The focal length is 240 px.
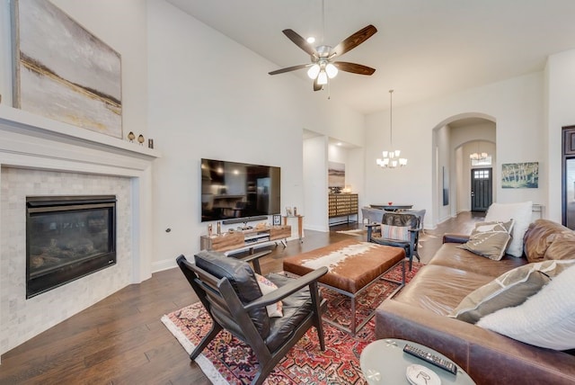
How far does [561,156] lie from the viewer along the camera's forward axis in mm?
4578

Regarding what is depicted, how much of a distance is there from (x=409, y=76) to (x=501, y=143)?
9.58 ft

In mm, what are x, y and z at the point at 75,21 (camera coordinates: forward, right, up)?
(2316, -2072, 1669)

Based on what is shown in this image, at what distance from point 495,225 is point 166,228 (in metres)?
4.23

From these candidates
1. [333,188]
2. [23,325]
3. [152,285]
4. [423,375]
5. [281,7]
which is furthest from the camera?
[333,188]

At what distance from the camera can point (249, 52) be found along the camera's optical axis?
4664mm

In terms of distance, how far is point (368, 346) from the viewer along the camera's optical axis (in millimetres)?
1030

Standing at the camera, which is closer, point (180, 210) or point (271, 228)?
point (180, 210)

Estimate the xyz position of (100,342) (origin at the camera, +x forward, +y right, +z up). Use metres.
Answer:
(1.86, -1.47, -1.17)

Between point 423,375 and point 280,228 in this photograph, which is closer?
point 423,375

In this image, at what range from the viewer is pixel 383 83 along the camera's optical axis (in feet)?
19.7

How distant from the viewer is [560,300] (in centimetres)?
77

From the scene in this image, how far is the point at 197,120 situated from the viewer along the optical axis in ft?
12.6

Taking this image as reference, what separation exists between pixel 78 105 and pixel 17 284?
1.63 meters

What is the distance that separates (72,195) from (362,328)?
2958mm

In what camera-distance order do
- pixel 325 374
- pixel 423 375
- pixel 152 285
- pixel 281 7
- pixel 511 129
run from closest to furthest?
pixel 423 375 → pixel 325 374 → pixel 152 285 → pixel 281 7 → pixel 511 129

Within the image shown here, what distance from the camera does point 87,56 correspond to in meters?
2.43

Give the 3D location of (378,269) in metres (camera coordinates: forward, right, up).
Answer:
(2.26, 0.87, -0.73)

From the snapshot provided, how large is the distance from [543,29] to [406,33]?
2.25 m

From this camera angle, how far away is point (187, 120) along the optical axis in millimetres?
3725

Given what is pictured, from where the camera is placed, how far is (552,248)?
1836mm

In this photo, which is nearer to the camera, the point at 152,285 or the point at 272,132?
the point at 152,285

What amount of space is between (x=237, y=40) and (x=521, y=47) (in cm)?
537
